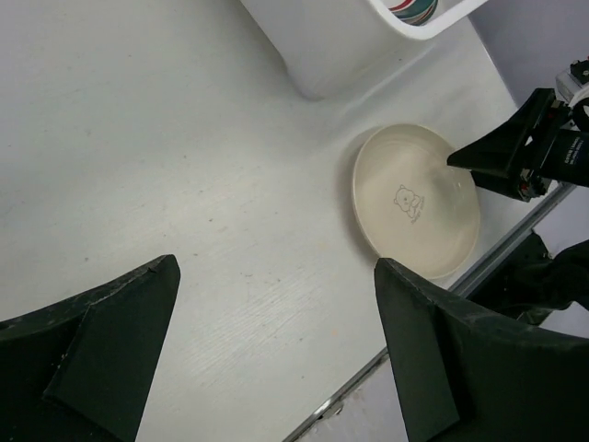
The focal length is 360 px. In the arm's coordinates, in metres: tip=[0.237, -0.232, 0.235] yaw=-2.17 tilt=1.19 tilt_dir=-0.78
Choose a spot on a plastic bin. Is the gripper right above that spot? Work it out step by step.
Plastic bin: pixel (329, 41)
Spot straight below the gripper: (191, 296)
Offset right in the image ≈ 0.091 m
Offset up in the image ≈ 0.229 m
Image right, in the arm's axes = (cos(yaw), sin(yaw)) = (cos(-2.17), sin(-2.17)) = (-0.564, -0.826)
Image up, in the arm's axes = (-sin(yaw), cos(yaw)) = (0.826, -0.564)
Move = offset right × image right + offset up × image up = 0.091 × (-0.564, -0.826) + 0.229 × (0.826, -0.564) = (0.138, -0.204) m
Target = tip + move = (0.237, -0.232) + (0.138, -0.204) = (0.375, -0.436) m
Distance to move = √(0.138² + (-0.204)²) = 0.246 m
Lined up (within 0.02 m)? 0.246 ≥ 0.02, so no
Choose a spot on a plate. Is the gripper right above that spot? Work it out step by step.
Plate: pixel (416, 203)
Spot straight below the gripper: (191, 296)
Offset right in the image ≈ 0.273 m
Offset up in the image ≈ 0.127 m
Image right, in the arm's axes = (cos(yaw), sin(yaw)) = (cos(-2.17), sin(-2.17)) = (-0.564, -0.826)
Image up, in the arm's axes = (-sin(yaw), cos(yaw)) = (0.826, -0.564)
Move = offset right × image right + offset up × image up = 0.273 × (-0.564, -0.826) + 0.127 × (0.826, -0.564) = (-0.049, -0.297) m
Target = tip + move = (0.237, -0.232) + (-0.049, -0.297) = (0.188, -0.529) m
Distance to move = √((-0.049)² + (-0.297)²) = 0.301 m
Lined up (within 0.02 m)? 0.301 ≥ 0.02, so no
